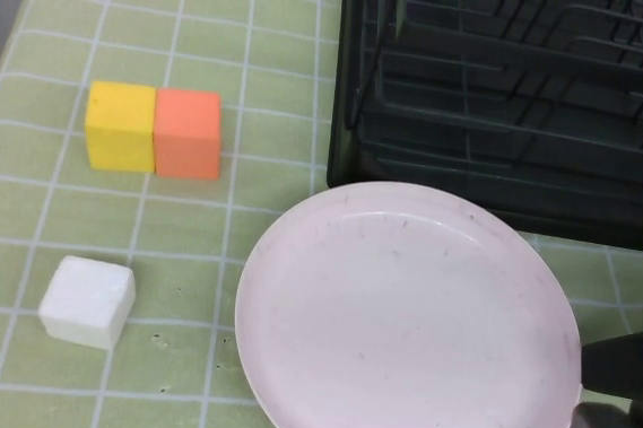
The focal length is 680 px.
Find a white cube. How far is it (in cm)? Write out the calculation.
Pixel: (88, 302)
Opposite edges: (76, 344), (97, 260)
Size in the image = sqrt((97 - 76)**2 + (344 - 260)**2) = 87 px
Physical size ~ 4.3 cm
Distance = focal length * physical size / size in the image = 680 * 4.3 / 87 = 33.6 cm
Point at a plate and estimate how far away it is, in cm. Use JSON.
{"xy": [406, 338], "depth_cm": 38.5}
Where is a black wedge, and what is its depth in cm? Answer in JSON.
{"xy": [598, 364], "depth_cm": 35.8}
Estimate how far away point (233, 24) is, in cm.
49.9
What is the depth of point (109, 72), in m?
0.451
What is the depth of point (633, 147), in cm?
47.7
